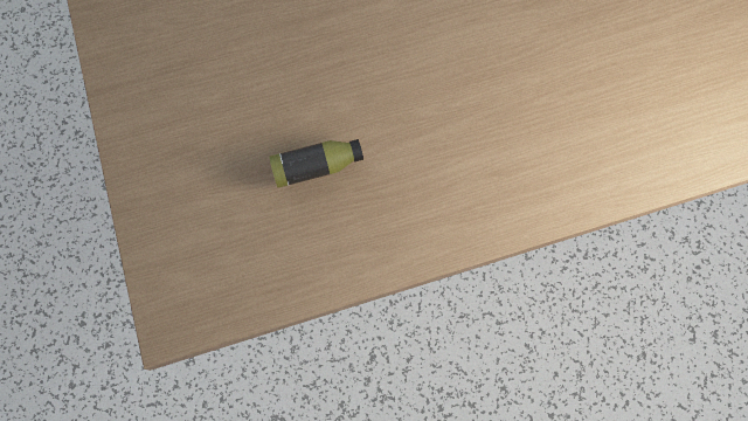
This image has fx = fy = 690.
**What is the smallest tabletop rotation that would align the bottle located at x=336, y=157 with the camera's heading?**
76°.

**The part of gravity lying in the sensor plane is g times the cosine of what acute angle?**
73°.

